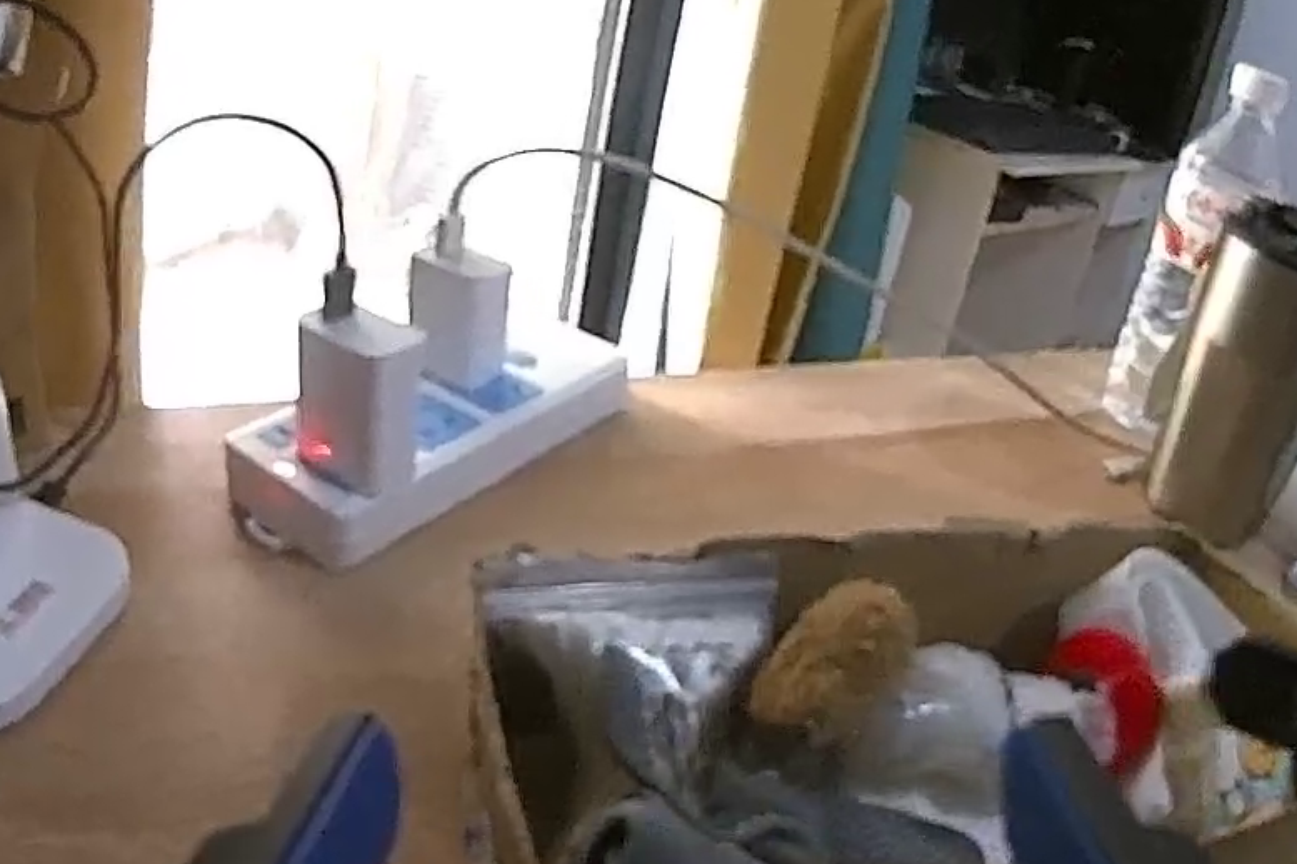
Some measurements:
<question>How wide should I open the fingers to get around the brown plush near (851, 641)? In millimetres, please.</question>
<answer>30</answer>
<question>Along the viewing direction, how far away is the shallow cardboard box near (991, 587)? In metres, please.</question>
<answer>0.330</answer>
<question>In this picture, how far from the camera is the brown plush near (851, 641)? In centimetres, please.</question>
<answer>25.7</answer>
